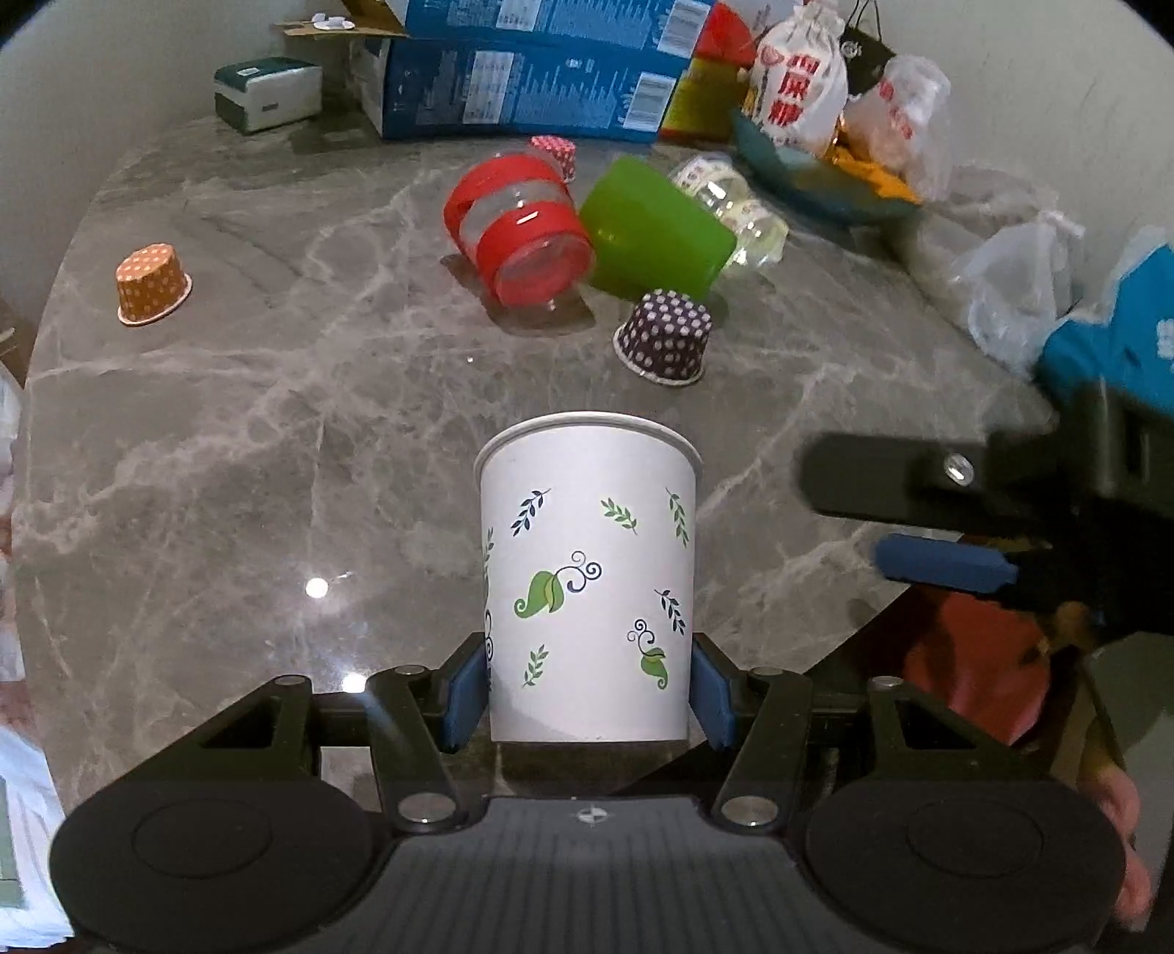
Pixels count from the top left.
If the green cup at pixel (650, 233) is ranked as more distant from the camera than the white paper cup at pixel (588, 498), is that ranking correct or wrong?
Correct.

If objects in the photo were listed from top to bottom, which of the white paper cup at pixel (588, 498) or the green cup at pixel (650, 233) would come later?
The white paper cup.

